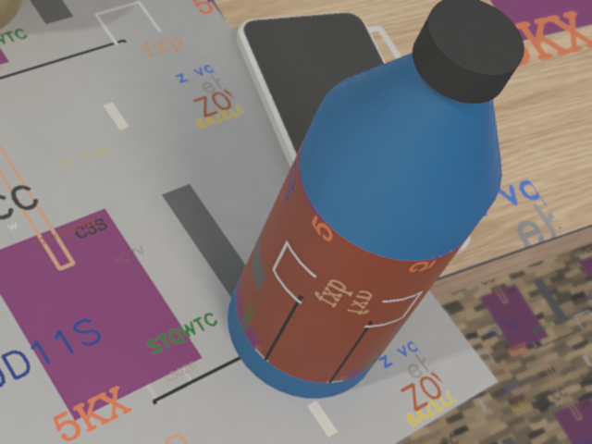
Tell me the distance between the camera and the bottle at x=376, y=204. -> Around 0.345 m
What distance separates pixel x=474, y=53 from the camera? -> Around 0.319 m
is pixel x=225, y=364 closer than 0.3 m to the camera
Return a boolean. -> False
